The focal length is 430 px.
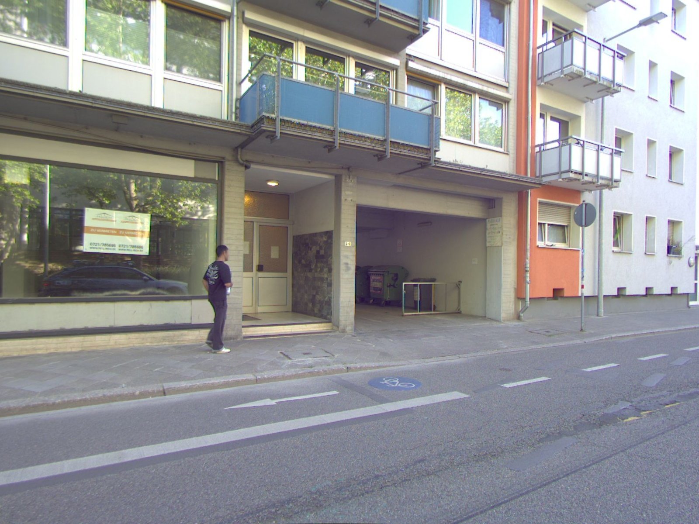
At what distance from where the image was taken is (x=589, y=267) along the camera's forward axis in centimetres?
1425

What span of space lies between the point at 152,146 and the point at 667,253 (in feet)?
60.8

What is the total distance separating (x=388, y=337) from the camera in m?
8.93

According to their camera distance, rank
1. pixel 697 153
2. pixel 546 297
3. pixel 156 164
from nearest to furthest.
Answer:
pixel 156 164 → pixel 546 297 → pixel 697 153

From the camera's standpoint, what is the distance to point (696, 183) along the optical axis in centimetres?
1850

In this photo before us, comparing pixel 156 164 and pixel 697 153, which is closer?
pixel 156 164

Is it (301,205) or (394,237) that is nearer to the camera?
(301,205)

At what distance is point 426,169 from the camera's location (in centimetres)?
1008

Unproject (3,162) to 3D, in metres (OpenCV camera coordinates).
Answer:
(-5.47, -1.51, 6.67)

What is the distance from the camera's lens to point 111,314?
721cm

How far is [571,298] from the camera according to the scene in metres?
14.0

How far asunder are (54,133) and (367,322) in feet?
23.3

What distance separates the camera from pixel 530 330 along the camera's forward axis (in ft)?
34.4

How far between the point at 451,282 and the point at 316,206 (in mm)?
5855

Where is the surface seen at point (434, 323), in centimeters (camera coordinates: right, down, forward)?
(214, 149, 1090)

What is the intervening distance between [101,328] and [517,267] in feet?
34.3

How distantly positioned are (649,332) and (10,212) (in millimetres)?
16238

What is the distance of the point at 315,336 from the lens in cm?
867

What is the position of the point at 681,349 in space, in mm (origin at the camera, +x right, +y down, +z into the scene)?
(6529, 1664, 8624)

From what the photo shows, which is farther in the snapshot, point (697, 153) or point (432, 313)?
point (697, 153)

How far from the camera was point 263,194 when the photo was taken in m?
11.2

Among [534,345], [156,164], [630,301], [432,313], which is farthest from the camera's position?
[630,301]

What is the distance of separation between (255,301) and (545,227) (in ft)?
30.4
